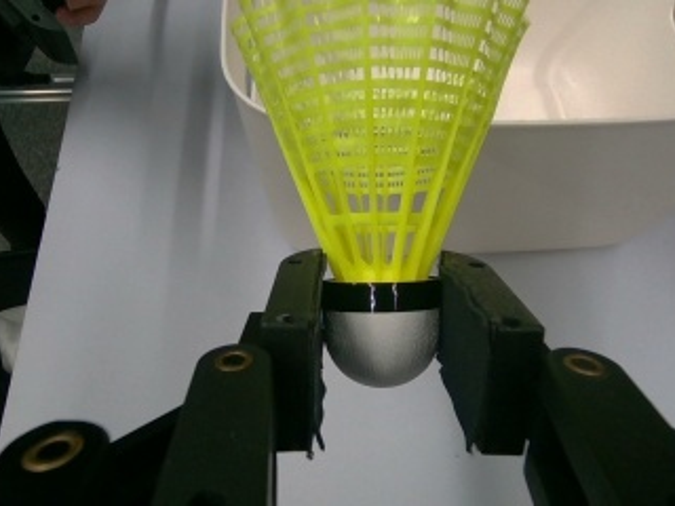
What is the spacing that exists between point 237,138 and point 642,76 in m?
0.280

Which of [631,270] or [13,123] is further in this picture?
[13,123]

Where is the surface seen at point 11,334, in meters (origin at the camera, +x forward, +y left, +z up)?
(0.363, 0.261, -0.065)

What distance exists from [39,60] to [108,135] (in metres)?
1.157

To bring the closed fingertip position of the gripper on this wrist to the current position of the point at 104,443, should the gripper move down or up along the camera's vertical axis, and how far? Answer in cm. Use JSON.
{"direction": "down", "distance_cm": 1.7}

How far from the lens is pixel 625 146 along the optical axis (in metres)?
0.186

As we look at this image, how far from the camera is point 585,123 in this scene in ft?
0.555

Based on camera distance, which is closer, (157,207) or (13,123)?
(157,207)

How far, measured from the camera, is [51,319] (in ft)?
0.942

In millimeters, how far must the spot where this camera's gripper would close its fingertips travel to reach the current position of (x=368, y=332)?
30

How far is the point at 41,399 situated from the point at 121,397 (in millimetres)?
47

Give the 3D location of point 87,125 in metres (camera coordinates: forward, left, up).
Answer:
(0.347, 0.191, 0.097)

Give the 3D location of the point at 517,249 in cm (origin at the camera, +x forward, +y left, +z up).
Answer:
(30.2, -11.9, 0.2)

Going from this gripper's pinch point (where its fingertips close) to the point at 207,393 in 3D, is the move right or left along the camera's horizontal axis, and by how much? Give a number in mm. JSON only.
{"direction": "left", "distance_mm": 25}

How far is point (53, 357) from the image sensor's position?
0.278 metres

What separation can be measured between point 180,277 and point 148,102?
0.152m

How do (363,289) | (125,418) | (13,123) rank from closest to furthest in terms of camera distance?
(363,289) → (125,418) → (13,123)

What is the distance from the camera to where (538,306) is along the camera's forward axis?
0.297 meters

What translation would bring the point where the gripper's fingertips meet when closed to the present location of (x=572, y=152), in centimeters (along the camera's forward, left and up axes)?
(7.6, -8.9, 4.8)

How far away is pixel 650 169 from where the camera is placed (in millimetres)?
206

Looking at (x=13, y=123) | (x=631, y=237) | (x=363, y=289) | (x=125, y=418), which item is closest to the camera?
(x=363, y=289)

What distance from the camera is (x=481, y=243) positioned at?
28.7cm

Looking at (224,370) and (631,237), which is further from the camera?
(631,237)

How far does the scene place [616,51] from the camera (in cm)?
31.8

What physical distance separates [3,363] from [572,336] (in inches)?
15.70

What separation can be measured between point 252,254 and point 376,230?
23.6 centimetres

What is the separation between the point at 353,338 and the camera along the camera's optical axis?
0.280 ft
